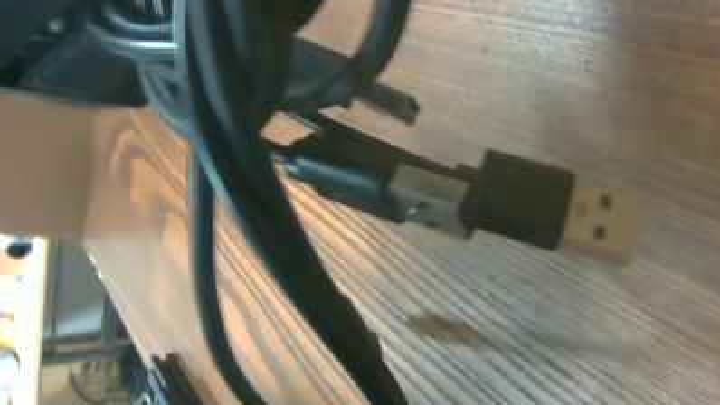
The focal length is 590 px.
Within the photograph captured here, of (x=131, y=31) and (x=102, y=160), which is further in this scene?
(x=102, y=160)

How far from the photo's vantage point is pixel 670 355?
172 mm

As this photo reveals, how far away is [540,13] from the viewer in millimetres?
216

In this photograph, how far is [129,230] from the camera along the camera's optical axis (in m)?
0.665

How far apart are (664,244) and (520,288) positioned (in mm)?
61

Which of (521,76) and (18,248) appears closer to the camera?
(521,76)

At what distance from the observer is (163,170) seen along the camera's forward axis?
57.2 cm

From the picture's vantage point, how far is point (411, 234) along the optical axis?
27.4 cm

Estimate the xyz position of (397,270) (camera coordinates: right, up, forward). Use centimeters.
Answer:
(1.9, -3.3, 28.2)

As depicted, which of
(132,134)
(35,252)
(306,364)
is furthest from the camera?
(35,252)

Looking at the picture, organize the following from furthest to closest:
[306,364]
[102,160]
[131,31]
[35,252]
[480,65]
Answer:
[35,252], [102,160], [306,364], [480,65], [131,31]

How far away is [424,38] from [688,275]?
15.6cm

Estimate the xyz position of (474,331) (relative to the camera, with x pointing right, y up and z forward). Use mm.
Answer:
(48, -54, 240)

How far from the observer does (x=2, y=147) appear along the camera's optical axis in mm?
774

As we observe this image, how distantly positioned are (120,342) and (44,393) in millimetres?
389

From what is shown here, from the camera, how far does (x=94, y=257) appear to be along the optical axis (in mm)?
802

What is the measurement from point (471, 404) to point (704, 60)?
0.157m

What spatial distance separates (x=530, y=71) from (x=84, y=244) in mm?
784

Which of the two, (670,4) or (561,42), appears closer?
(670,4)

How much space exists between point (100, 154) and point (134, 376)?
1785mm

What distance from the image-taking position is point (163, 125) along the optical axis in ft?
1.877

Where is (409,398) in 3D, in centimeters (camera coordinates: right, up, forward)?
(2.4, -9.3, 27.3)

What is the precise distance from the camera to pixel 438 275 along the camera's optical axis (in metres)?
0.259
